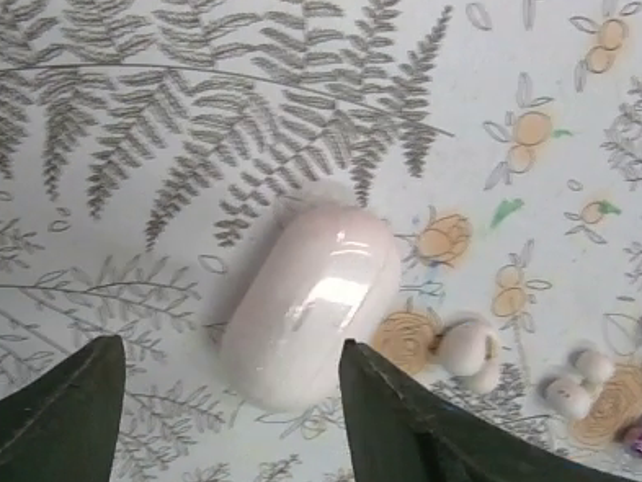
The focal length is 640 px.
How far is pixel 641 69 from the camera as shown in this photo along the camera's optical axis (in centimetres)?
22.4

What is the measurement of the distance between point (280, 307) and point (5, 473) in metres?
0.111

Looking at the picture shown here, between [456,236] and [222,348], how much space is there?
8.6 centimetres

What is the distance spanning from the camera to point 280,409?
197mm

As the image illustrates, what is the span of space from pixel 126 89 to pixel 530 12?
12.1 cm

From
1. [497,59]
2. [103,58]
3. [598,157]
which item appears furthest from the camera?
[598,157]

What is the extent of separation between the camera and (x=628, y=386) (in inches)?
10.81

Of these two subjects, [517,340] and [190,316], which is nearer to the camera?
[190,316]

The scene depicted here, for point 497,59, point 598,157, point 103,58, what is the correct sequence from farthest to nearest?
1. point 598,157
2. point 497,59
3. point 103,58

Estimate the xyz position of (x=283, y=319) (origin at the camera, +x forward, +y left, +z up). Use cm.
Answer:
(17.9, 1.1, -2.2)

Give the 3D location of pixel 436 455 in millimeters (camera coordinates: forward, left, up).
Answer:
(84, -15, -28)

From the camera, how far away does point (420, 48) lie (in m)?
0.194

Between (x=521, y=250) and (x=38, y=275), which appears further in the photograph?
(x=521, y=250)

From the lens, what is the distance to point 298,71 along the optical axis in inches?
7.18

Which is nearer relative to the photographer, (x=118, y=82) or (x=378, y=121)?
(x=118, y=82)

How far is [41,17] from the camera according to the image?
154mm

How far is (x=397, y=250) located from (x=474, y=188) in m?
0.036

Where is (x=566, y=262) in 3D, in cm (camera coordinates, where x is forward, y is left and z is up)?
(24.0, -8.6, -0.8)

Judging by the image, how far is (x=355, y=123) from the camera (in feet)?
0.635

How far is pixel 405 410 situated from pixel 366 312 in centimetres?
9.5

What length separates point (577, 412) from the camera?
0.807ft

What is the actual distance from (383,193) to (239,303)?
0.056 m

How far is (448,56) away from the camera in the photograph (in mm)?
198
